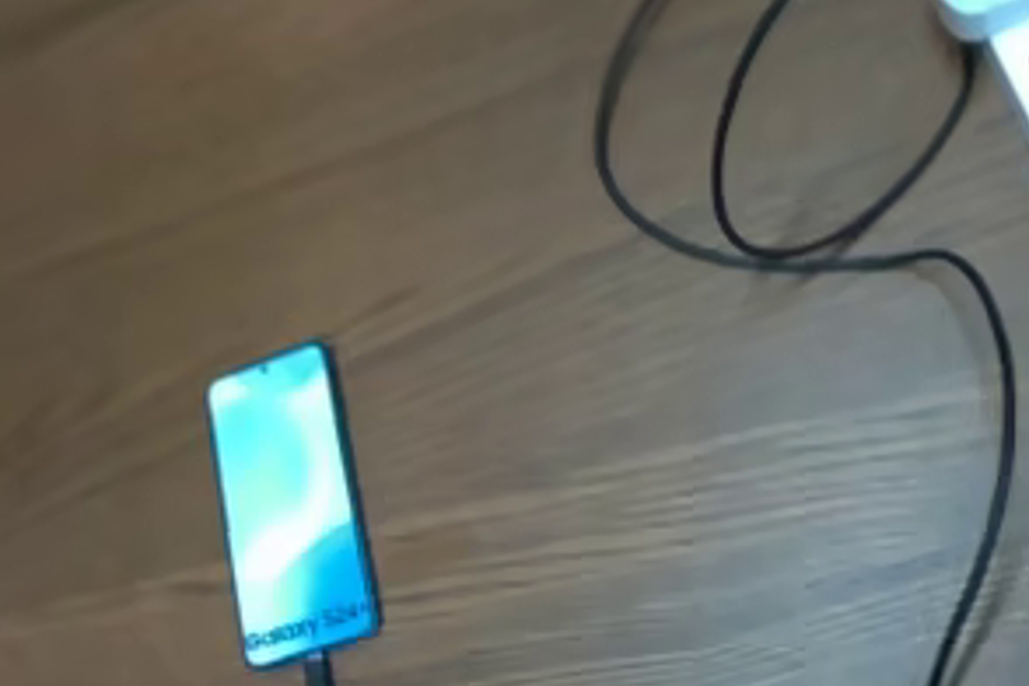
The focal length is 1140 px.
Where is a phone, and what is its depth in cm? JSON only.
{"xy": [306, 586], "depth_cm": 56.9}
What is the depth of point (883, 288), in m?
0.524
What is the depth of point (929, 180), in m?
0.530
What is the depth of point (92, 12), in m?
0.736
